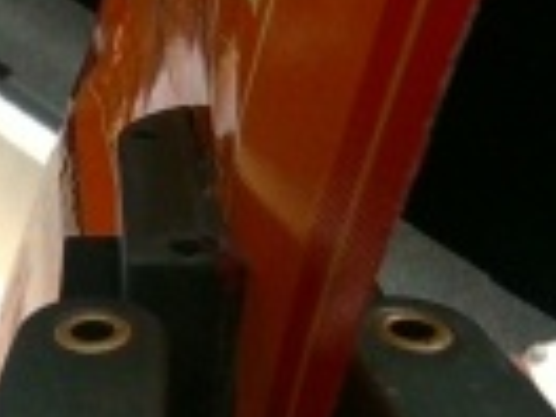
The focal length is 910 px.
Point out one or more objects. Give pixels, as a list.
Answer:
- pouch (318,6)

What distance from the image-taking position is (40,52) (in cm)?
152.7

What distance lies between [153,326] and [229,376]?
1.3 cm

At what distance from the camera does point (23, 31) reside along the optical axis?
155.5 cm

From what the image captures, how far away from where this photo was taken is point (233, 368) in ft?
0.278

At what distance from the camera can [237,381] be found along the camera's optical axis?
85 millimetres

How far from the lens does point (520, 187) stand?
4.189 feet

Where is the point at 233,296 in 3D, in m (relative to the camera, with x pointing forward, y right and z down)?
(0.084, -0.004, 0.008)

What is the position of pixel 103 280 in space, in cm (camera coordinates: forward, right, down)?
(9.1, -1.8, 0.7)

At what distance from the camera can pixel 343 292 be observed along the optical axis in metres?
0.065

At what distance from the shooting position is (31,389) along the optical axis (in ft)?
0.215

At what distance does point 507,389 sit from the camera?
0.239 ft
